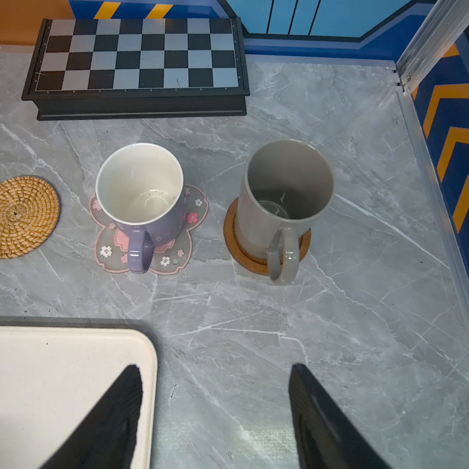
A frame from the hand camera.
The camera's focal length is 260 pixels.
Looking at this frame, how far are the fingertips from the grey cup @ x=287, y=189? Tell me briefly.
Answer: About 0.242 m straight-line.
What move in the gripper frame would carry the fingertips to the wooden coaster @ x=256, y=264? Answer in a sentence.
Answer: Move the gripper 0.053 m to the right, 0.092 m down and 0.201 m forward.
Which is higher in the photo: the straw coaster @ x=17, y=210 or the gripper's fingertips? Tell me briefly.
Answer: The straw coaster @ x=17, y=210 is higher in the photo.
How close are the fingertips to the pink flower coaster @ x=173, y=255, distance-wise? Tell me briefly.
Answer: 0.238 m away.
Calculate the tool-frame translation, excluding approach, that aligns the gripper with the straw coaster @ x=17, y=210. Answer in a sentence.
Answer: The sideways and vertical offset from the gripper's axis to the straw coaster @ x=17, y=210 is 0.250 m to the left and 0.047 m down.
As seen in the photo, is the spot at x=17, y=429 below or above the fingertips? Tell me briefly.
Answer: The spot at x=17, y=429 appears below the fingertips in the photo.
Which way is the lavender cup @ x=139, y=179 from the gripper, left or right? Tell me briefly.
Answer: Left for the lavender cup @ x=139, y=179.
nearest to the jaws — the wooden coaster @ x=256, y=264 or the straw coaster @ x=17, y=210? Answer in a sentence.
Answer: It's the wooden coaster.
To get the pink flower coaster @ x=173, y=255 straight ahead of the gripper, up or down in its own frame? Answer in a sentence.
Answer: You'd move down.
